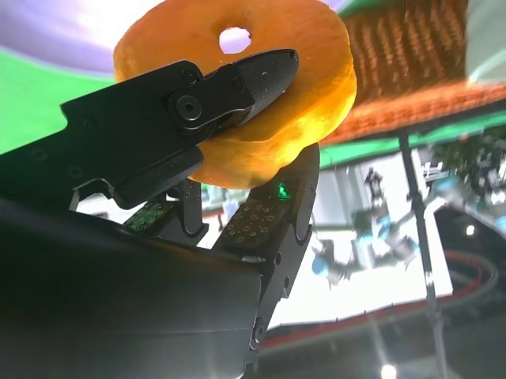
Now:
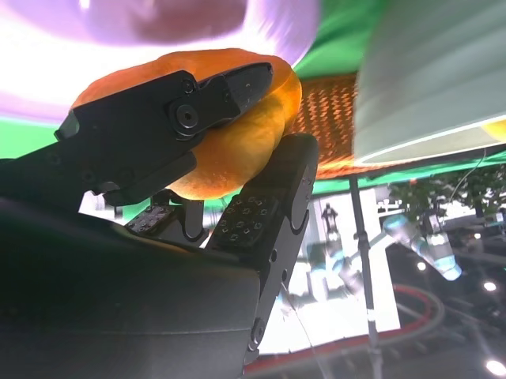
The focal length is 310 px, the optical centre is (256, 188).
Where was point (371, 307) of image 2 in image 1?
[429, 269]
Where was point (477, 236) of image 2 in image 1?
out of view
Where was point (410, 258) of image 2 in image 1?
[459, 223]
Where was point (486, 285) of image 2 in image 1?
out of view
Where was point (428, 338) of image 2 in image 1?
[481, 303]
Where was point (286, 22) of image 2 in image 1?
out of view
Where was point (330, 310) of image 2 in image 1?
[378, 277]
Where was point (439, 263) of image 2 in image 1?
[500, 221]
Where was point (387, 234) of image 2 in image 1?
[437, 195]
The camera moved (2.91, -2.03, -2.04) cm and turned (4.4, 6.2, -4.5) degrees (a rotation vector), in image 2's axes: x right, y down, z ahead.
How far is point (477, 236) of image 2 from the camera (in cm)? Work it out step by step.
Same point in image 1: out of view, so can't triangulate
Estimated depth ≈ 483.9 cm
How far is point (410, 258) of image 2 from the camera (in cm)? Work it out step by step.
Same point in image 1: (459, 223)
Lens distortion: small
With the camera's turn undone = (459, 223) rotated by (-4.4, -6.2, 4.5) degrees = (412, 258)
Disparity in x = 412 − 410 = 2 px, too small to triangulate
Estimated depth ≈ 526.0 cm
